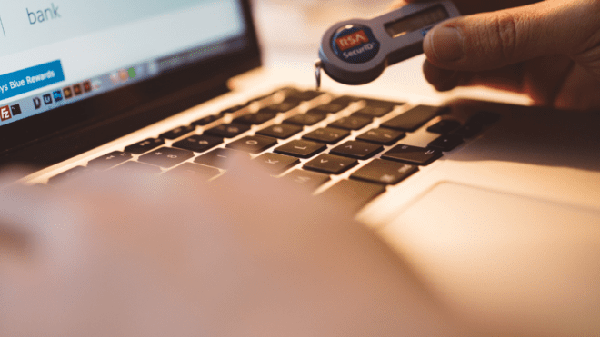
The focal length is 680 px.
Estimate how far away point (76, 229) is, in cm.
12.7
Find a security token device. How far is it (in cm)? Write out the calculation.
Position in the image: (377, 42)
Edge pixels: (316, 70), (454, 6)
Apparent span = sqrt((454 - 316)^2 + (70 - 6)^2) = 152 px
True span ≈ 5.6 cm
Distance from the camera = focal length * true span / apparent span = 680 * 5.6 / 152 = 25.1 cm
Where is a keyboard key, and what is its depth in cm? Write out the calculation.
Position in the image: (384, 172)
Edge pixels: (352, 173), (418, 170)
Apparent span = sqrt((418 - 352)^2 + (173 - 170)^2) = 66 px
True span ≈ 2.0 cm
Distance from the camera = focal length * true span / apparent span = 680 * 2.0 / 66 = 20.6 cm
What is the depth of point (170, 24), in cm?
26.2
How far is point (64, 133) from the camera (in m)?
0.23
